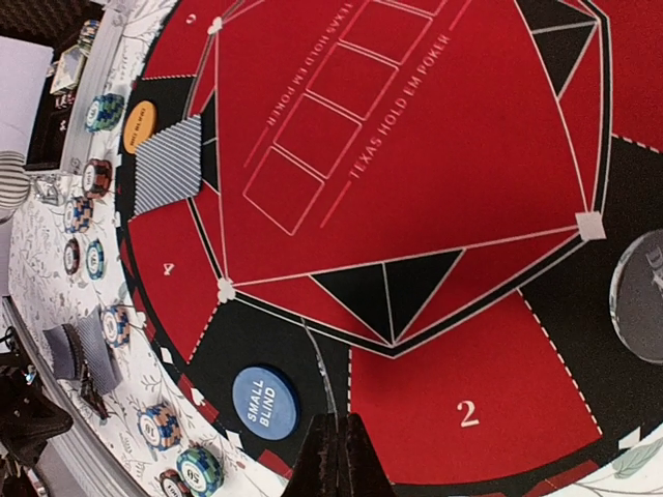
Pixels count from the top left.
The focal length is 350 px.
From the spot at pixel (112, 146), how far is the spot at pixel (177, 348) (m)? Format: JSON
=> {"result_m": 0.216}
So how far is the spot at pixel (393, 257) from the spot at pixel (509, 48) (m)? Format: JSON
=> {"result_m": 0.123}
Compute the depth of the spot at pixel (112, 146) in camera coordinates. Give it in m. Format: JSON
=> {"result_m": 0.299}
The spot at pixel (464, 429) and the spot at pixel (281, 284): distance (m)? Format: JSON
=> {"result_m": 0.125}
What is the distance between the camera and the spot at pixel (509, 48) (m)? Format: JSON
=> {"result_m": 0.143}
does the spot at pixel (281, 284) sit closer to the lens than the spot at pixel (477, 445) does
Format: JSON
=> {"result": false}
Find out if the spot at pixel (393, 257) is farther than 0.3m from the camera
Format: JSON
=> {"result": false}
